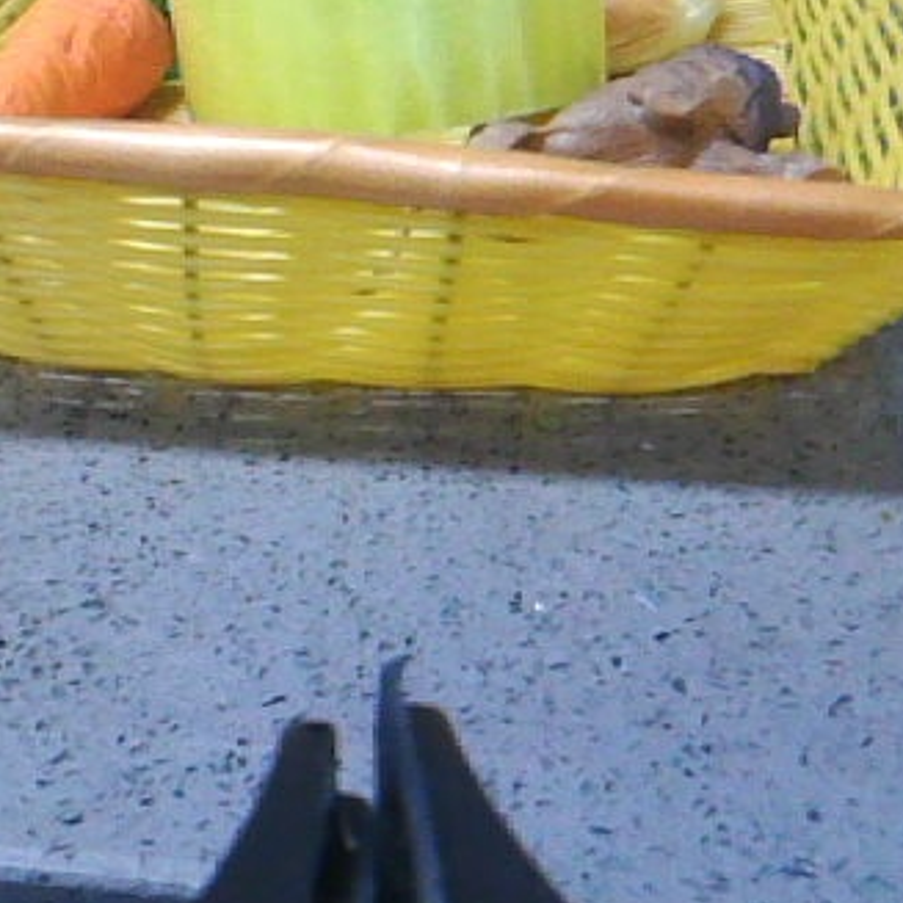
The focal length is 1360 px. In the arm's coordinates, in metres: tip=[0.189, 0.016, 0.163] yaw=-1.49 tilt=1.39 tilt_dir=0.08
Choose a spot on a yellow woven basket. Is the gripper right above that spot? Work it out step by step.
Yellow woven basket: at (296, 263)
Going straight down, the gripper lands: below the picture
Error right in the picture ≈ -0.010 m
Error up in the picture ≈ 0.143 m
Picture right, in the arm's axes = (cos(yaw), sin(yaw)) = (cos(-1.49), sin(-1.49)) = (0.081, -0.997)
Picture up, in the arm's axes = (-sin(yaw), cos(yaw)) = (0.997, 0.081)
Move = error right × picture right + error up × picture up = -0.010 × (0.081, -0.997) + 0.143 × (0.997, 0.081) = (0.142, 0.022) m
Target = tip + move = (0.189, 0.016) + (0.142, 0.022) = (0.331, 0.038) m
Distance to move = √(0.142² + 0.022²) = 0.144 m
Lined up (within 0.02 m)? 0.144 ≥ 0.02, so no
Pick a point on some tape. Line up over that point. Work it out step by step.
Tape: at (382, 6)
Going straight down, the gripper lands: below the picture
Error right in the picture ≈ 0.008 m
Error up in the picture ≈ 0.231 m
Picture right, in the arm's axes = (cos(yaw), sin(yaw)) = (cos(-1.49), sin(-1.49)) = (0.081, -0.997)
Picture up, in the arm's axes = (-sin(yaw), cos(yaw)) = (0.997, 0.081)
Move = error right × picture right + error up × picture up = 0.008 × (0.081, -0.997) + 0.231 × (0.997, 0.081) = (0.231, 0.011) m
Target = tip + move = (0.189, 0.016) + (0.231, 0.011) = (0.420, 0.027) m
Distance to move = √(0.231² + 0.011²) = 0.231 m
Lined up to begin with (within 0.02 m)? 0.231 ≥ 0.02, so no
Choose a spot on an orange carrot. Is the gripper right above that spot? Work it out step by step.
Orange carrot: at (64, 48)
Going straight down, the gripper lands: below the picture
Error right in the picture ≈ -0.076 m
Error up in the picture ≈ 0.280 m
Picture right, in the arm's axes = (cos(yaw), sin(yaw)) = (cos(-1.49), sin(-1.49)) = (0.081, -0.997)
Picture up, in the arm's axes = (-sin(yaw), cos(yaw)) = (0.997, 0.081)
Move = error right × picture right + error up × picture up = -0.076 × (0.081, -0.997) + 0.280 × (0.997, 0.081) = (0.273, 0.098) m
Target = tip + move = (0.189, 0.016) + (0.273, 0.098) = (0.462, 0.114) m
Distance to move = √(0.273² + 0.098²) = 0.290 m
Lined up (within 0.02 m)? 0.290 ≥ 0.02, so no
